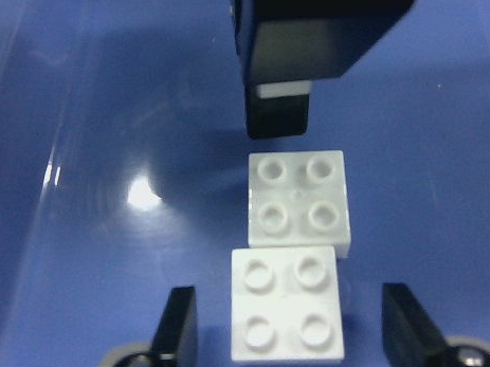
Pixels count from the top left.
The real width of the block at pixel x=286, y=313 is roughly 1.2 inches.
Relative to the camera, the block at pixel x=286, y=313 sits at a depth of 5.7 inches.
